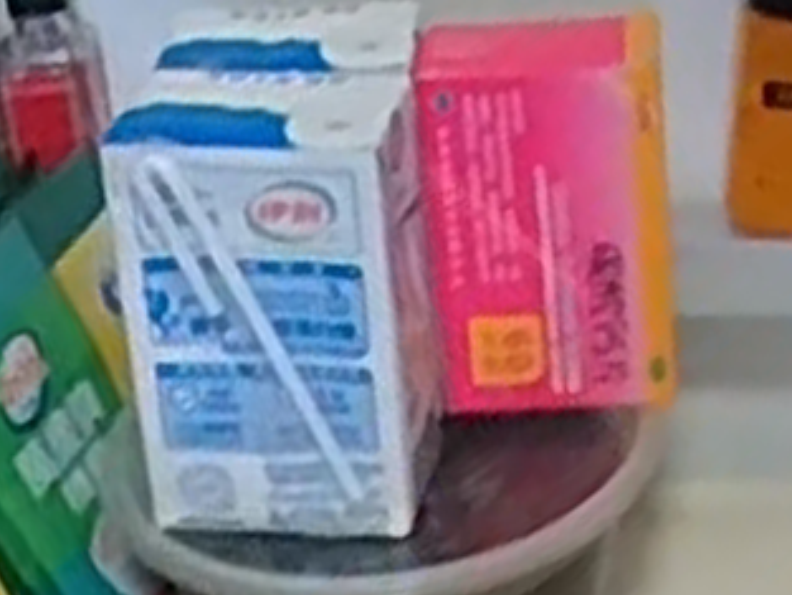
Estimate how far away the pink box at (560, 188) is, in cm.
52.0
